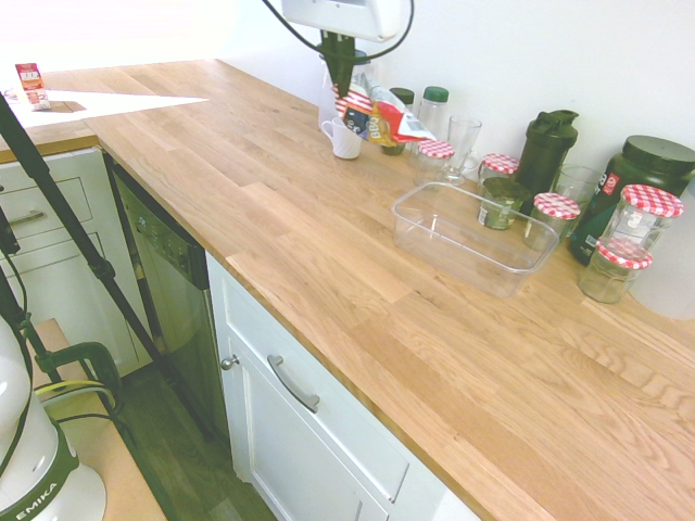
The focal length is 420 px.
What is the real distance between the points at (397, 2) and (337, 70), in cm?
13.4
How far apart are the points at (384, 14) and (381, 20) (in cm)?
0.7
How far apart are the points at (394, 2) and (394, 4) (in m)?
0.002
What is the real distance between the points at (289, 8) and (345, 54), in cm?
11.0
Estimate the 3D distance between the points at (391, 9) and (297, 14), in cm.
16.3
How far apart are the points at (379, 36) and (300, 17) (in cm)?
15.1
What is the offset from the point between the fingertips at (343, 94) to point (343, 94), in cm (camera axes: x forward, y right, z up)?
-1.1, 0.0, -0.4
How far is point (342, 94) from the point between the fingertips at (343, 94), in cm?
1.4
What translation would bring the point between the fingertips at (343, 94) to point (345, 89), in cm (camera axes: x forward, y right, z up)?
-1.5, 0.3, 0.3
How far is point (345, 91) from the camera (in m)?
0.649
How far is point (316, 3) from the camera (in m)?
0.572
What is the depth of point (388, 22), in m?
0.521
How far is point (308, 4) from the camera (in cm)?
58.3
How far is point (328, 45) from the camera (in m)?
0.608
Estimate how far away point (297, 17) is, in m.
0.612
